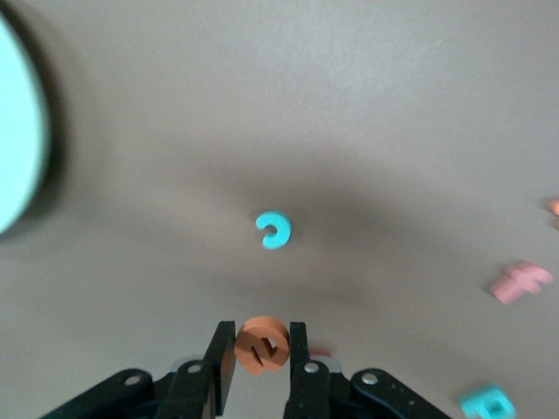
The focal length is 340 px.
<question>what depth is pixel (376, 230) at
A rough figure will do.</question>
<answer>approx. 23 cm</answer>
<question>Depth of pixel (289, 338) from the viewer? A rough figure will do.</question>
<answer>approx. 14 cm</answer>
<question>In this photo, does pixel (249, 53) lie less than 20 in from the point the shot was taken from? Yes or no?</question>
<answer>yes</answer>
